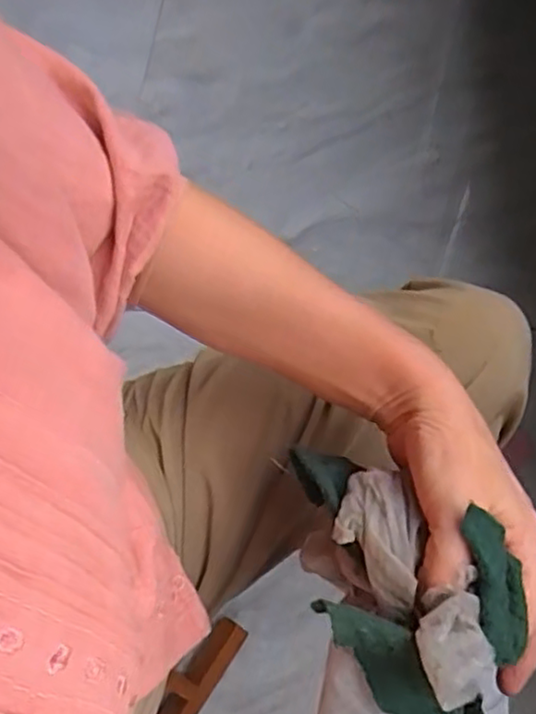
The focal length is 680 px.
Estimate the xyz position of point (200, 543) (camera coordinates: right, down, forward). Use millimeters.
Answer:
(-47, 132, 482)

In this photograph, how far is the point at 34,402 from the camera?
0.247m

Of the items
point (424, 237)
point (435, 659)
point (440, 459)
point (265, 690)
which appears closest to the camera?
point (435, 659)

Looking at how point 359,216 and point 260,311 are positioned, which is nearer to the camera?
point 260,311

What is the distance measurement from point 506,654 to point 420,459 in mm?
102

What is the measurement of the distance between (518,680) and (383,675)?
92mm

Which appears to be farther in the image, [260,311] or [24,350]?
[260,311]

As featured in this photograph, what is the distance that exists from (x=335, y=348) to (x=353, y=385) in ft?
0.078

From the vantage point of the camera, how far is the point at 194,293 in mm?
397

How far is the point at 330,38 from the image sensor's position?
149.0 cm

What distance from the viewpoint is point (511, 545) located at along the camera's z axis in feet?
1.122

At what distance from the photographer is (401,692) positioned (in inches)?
13.22

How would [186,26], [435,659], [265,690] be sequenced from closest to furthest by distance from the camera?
[435,659]
[265,690]
[186,26]

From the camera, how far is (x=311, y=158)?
1356 millimetres

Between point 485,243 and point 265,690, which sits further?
point 485,243

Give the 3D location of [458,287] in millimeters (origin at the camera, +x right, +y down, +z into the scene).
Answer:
(142, -51, 499)

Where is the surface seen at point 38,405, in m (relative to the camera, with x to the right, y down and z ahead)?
(-0.081, 0.017, 0.248)

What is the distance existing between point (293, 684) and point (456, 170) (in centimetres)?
95.7

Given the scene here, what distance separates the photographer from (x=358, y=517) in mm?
354

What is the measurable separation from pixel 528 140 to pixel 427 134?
24.7cm

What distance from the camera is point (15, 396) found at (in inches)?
9.43

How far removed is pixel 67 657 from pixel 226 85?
1379mm

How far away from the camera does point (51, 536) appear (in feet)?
0.834
